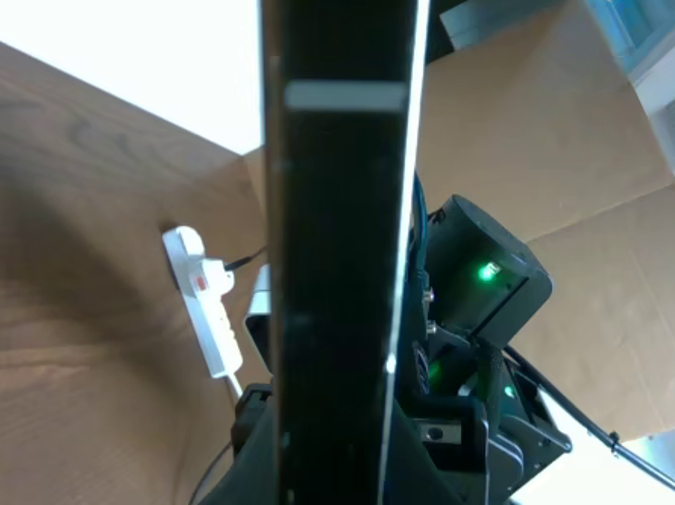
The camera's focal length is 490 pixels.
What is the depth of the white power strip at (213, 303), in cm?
66.4
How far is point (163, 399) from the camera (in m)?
0.53
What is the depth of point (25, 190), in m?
0.46
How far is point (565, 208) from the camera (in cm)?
92.2
